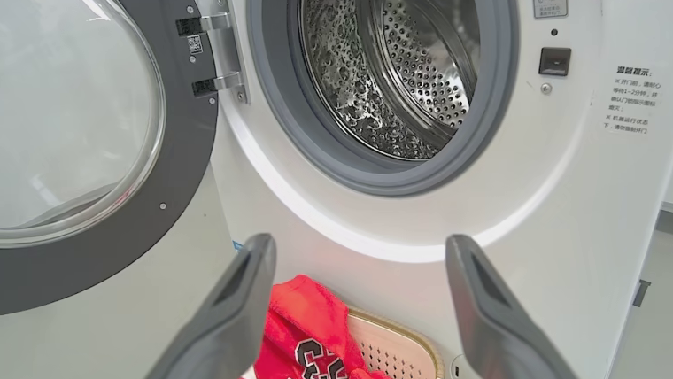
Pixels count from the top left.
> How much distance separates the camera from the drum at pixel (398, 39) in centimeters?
85.4 cm
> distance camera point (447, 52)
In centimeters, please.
79.5 cm
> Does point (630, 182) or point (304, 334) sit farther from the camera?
point (304, 334)
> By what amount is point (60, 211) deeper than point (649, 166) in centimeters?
12.0 cm
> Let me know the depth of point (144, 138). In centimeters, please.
50.6 cm
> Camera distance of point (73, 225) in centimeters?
46.7 cm
